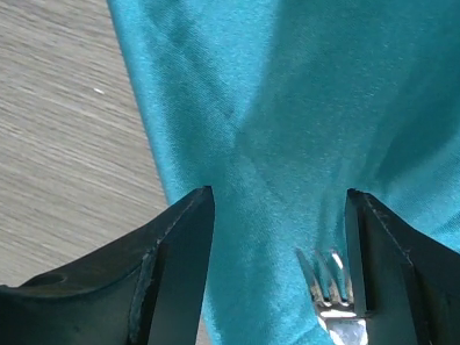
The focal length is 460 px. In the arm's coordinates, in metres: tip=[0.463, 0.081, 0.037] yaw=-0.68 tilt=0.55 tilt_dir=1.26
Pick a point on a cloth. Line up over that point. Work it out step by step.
Cloth: at (430, 41)
Going straight down, the gripper lands at: (292, 179)
Gap right in the picture ≈ 0.043 m
Gap up in the picture ≈ 0.052 m
Picture right, in the arm's axes = (cos(yaw), sin(yaw)) = (cos(-0.68), sin(-0.68)) = (0.778, -0.629)
Picture up, in the arm's axes = (-sin(yaw), cos(yaw)) = (0.629, 0.778)
Move = gap right × picture right + gap up × picture up = 0.043 × (0.778, -0.629) + 0.052 × (0.629, 0.778) = (0.066, 0.013) m
Goal = tip + move = (0.463, 0.081) + (0.066, 0.013) = (0.529, 0.094) m
Distance to move = √(0.066² + 0.013²) = 0.067 m
Lined up before the move (within 0.02 m)? 0.067 ≥ 0.02, so no
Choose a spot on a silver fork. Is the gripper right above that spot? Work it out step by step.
Silver fork: at (339, 320)
Going straight down, the gripper lands at: (292, 179)
Gap right in the picture ≈ 0.020 m
Gap up in the picture ≈ -0.062 m
Picture right, in the arm's axes = (cos(yaw), sin(yaw)) = (cos(-0.68), sin(-0.68)) = (0.778, -0.629)
Picture up, in the arm's axes = (-sin(yaw), cos(yaw)) = (0.629, 0.778)
Move = gap right × picture right + gap up × picture up = 0.020 × (0.778, -0.629) + (-0.062) × (0.629, 0.778) = (-0.023, -0.061) m
Goal = tip + move = (0.463, 0.081) + (-0.023, -0.061) = (0.440, 0.020) m
Distance to move = √((-0.023)² + (-0.061)²) = 0.065 m
Lined up (within 0.02 m)? 0.065 ≥ 0.02, so no
